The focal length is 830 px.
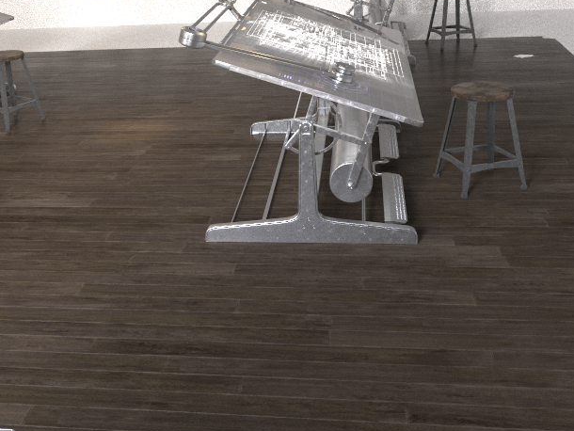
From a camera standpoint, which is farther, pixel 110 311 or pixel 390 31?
pixel 390 31

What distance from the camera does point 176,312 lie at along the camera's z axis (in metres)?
3.34

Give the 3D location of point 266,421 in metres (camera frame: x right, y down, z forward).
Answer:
(-0.07, 0.65, 2.68)

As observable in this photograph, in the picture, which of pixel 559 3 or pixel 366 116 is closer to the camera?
pixel 366 116

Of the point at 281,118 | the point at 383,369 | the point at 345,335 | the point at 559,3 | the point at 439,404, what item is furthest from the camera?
the point at 559,3

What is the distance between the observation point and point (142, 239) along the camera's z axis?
4.01 meters

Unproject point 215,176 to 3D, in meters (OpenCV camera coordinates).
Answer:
(-0.41, -0.23, 4.80)

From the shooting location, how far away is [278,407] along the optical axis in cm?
275

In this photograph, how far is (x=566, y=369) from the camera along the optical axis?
9.60ft

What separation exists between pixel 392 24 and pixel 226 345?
20.4ft

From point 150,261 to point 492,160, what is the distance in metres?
2.06

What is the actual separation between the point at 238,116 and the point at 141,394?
3.42m

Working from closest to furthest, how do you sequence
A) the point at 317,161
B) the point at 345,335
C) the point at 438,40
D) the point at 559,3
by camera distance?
the point at 345,335
the point at 317,161
the point at 438,40
the point at 559,3

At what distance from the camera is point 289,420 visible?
2.69 m

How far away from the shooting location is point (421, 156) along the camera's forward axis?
16.4ft

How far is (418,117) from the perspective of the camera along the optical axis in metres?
3.54

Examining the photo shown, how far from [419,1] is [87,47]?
3.82 meters

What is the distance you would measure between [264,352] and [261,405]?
320 millimetres

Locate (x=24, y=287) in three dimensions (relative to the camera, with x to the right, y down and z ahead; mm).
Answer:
(-1138, 315, 3568)

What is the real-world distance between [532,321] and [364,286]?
659mm

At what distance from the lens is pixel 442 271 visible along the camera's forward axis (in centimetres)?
362

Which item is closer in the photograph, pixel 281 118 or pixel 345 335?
pixel 345 335

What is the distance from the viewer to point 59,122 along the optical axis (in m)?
6.00
